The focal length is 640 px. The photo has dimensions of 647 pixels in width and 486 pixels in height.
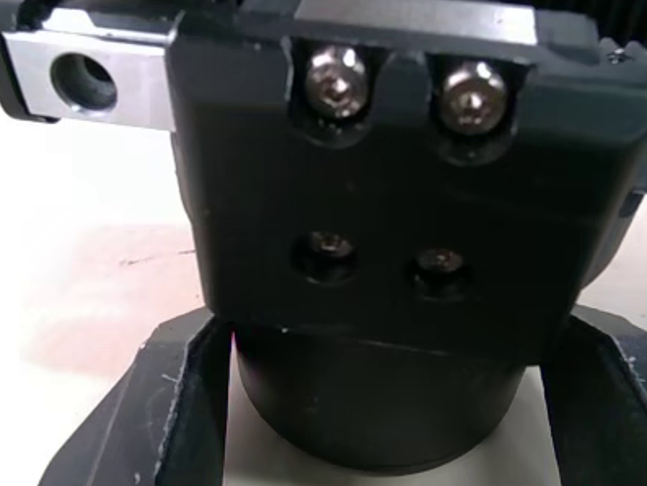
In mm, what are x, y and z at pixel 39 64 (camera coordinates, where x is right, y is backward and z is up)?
(-29, -66, 18)

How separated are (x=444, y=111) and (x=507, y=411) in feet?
0.206

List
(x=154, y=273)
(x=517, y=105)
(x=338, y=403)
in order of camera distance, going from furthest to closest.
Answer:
(x=154, y=273), (x=338, y=403), (x=517, y=105)

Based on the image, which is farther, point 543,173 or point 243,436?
point 243,436

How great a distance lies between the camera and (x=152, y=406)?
0.064 meters

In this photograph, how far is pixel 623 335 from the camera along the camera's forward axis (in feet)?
0.238

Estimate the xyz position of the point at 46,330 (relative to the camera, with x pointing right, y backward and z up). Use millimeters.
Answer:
(-46, -107, -15)

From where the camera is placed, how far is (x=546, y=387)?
87 mm

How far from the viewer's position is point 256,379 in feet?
0.280

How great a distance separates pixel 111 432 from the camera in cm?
6.2

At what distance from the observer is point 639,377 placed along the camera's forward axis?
66 mm

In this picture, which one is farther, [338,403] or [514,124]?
[338,403]

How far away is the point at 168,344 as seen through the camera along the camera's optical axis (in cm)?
7.3

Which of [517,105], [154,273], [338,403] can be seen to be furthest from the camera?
[154,273]

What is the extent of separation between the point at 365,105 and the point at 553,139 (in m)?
0.015

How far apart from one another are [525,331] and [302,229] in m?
0.023

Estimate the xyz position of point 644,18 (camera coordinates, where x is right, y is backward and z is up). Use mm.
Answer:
(34, -70, 24)

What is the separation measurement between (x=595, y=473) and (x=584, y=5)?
5.1cm

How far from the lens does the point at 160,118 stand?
6.9 cm

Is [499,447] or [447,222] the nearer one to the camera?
[447,222]

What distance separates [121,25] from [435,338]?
44mm

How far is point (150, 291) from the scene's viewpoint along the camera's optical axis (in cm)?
11.4
